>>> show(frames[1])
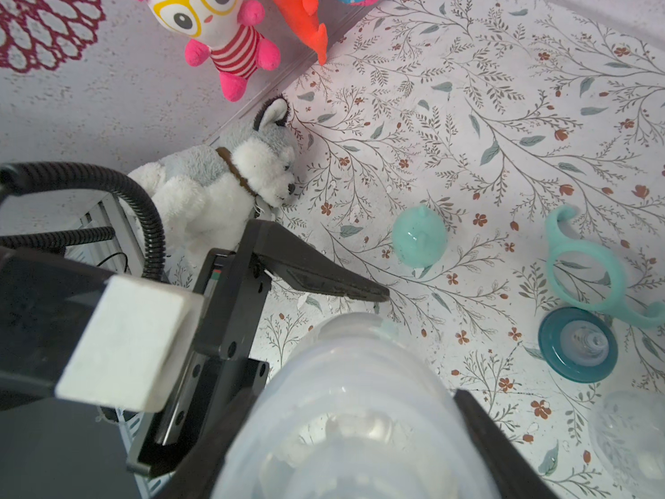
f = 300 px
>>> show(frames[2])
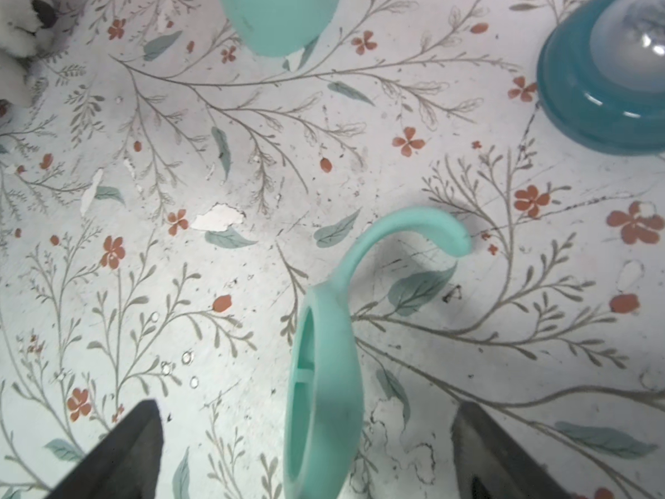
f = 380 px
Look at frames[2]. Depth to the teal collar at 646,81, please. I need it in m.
0.137
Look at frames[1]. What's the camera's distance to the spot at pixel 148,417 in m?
0.144
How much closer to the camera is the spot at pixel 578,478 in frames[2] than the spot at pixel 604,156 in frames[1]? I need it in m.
0.196
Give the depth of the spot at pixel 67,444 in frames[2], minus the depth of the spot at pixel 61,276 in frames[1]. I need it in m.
0.115
